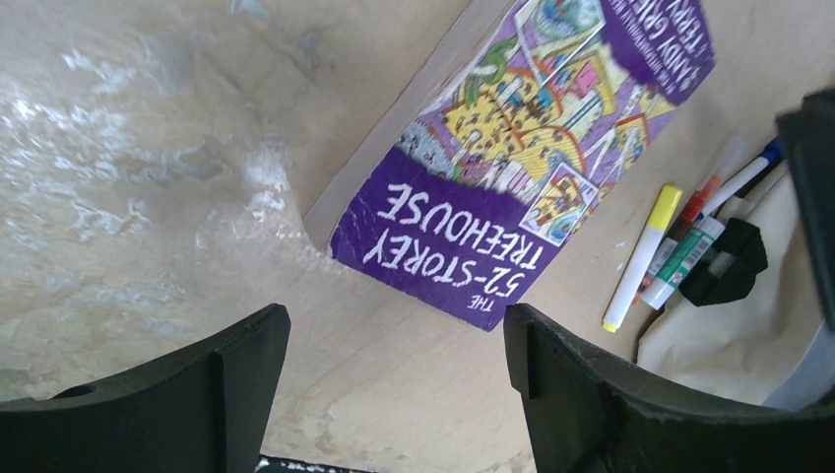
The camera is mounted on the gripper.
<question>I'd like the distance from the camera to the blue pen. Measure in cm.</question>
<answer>32.0 cm</answer>
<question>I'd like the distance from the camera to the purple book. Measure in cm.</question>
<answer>19.2 cm</answer>
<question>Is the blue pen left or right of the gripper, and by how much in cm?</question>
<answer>right 24.1 cm</answer>
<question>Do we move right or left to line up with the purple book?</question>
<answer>right</answer>
